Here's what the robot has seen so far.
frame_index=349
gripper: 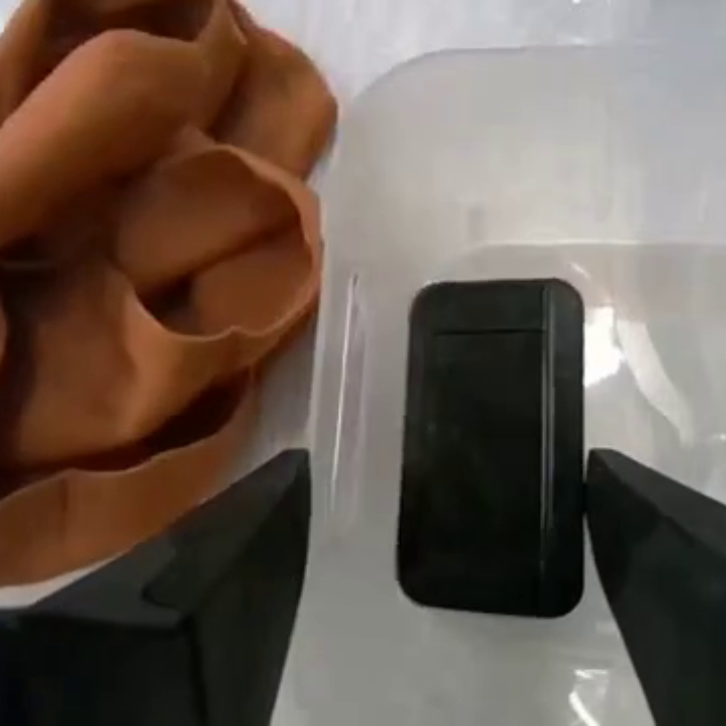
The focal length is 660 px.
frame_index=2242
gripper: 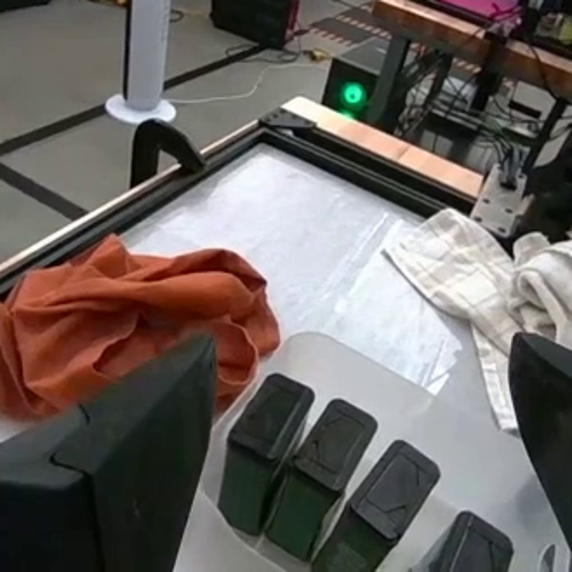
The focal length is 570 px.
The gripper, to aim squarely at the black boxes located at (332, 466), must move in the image down.
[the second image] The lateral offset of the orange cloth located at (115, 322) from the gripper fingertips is 14.8 cm to the left.
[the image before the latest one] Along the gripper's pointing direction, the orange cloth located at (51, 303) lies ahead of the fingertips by 8.5 cm.
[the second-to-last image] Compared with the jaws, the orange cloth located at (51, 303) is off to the left.
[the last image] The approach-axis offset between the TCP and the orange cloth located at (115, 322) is 24.5 cm.
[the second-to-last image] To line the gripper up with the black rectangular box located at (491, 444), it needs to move 0.6 cm to the right.
